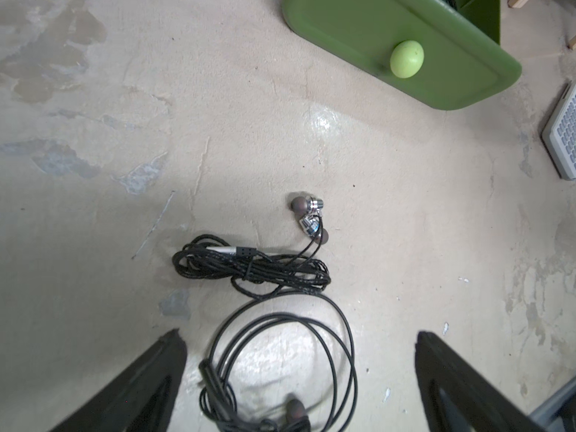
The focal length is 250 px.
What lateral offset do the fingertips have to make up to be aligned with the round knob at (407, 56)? 7.6 cm to the right
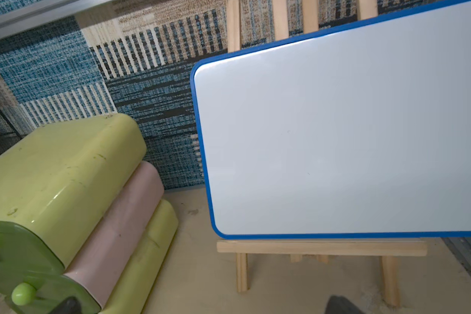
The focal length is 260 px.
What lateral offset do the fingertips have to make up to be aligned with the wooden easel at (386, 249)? 19.2 cm to the right
